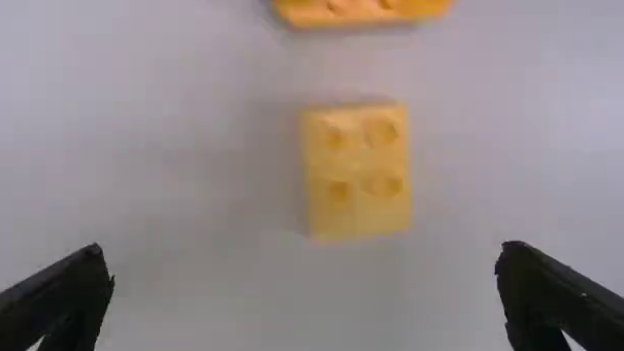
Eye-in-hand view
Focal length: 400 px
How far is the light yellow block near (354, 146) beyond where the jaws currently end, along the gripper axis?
4 cm.

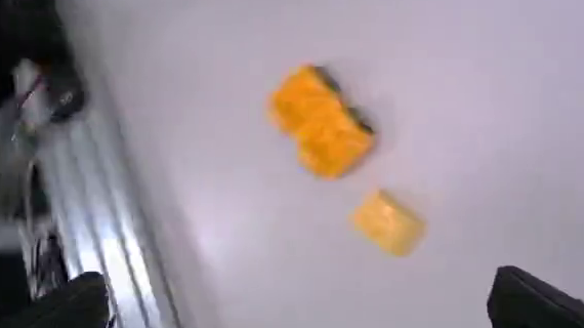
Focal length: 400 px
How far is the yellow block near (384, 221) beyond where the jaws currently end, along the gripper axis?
20 cm.

